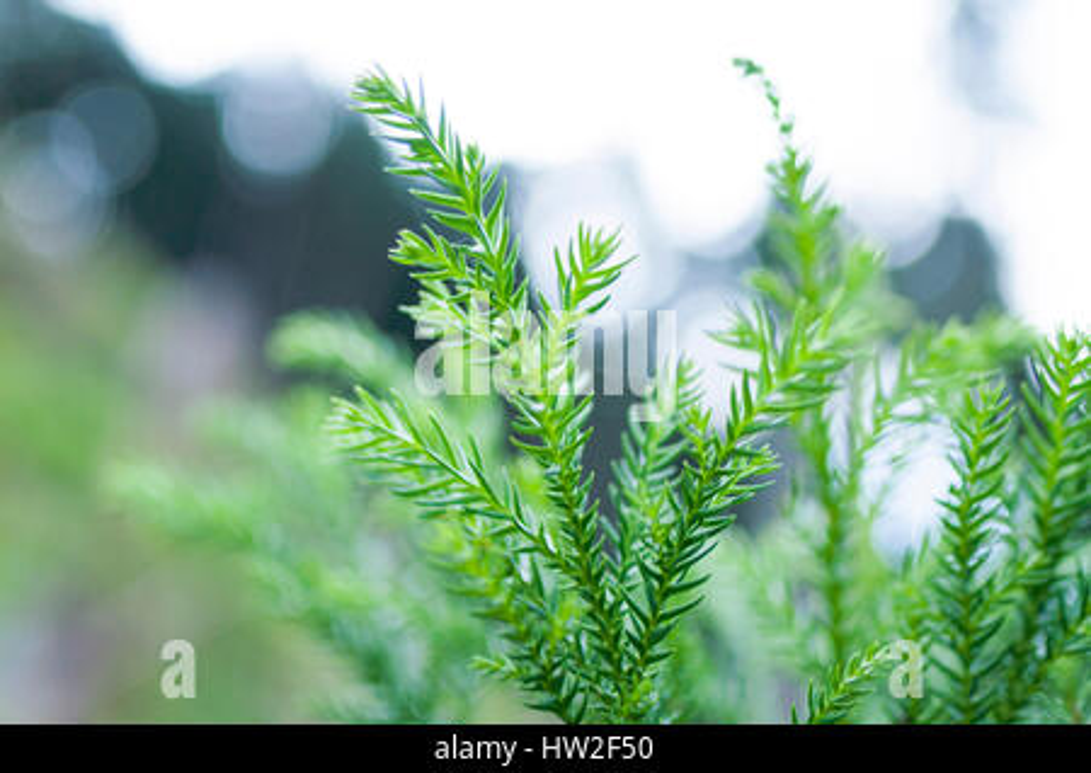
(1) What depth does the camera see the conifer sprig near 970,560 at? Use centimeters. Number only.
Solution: 23.3
